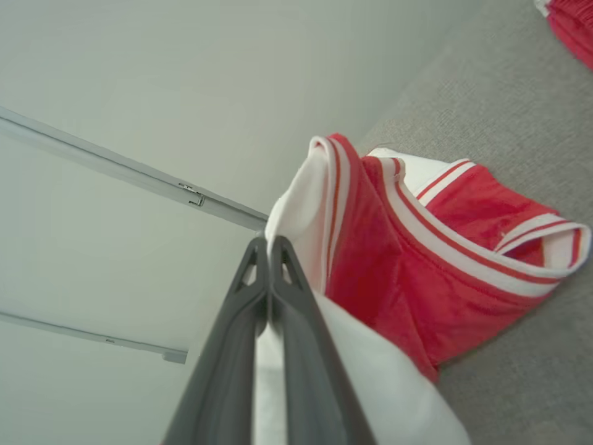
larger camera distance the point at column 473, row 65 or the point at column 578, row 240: point at column 473, row 65
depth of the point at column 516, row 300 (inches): 6.1
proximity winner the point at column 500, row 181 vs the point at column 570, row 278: point at column 570, row 278
